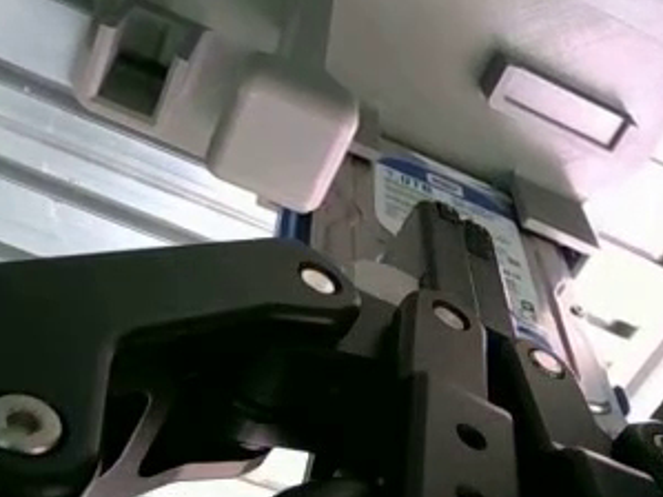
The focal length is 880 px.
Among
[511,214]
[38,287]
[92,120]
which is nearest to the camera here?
[38,287]

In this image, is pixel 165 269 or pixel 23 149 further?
pixel 23 149

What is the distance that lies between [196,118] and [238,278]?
0.248 metres

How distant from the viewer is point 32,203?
1.230ft

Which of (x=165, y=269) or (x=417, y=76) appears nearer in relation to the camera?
(x=165, y=269)

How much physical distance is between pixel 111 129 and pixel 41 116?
1.09 inches

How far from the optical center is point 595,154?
0.349m

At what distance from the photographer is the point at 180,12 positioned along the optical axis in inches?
12.96

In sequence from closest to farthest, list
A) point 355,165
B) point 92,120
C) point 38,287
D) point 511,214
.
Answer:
point 38,287
point 355,165
point 511,214
point 92,120

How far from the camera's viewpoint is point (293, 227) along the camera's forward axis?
0.271m

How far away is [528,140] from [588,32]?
0.047 metres

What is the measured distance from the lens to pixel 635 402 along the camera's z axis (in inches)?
16.57

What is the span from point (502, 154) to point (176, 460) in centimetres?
26.7

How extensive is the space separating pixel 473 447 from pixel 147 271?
0.137ft

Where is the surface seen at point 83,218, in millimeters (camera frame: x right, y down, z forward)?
(-104, -12, 378)

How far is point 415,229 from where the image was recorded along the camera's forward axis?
0.519ft

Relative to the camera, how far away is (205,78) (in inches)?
13.36

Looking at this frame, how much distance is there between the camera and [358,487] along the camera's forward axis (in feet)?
0.292

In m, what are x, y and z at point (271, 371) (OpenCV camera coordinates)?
(-0.007, 0.015, 0.109)

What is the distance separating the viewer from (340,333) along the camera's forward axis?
11.4 centimetres

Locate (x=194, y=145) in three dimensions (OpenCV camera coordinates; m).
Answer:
(-0.053, -0.040, 0.352)

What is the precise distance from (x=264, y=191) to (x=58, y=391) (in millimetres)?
134
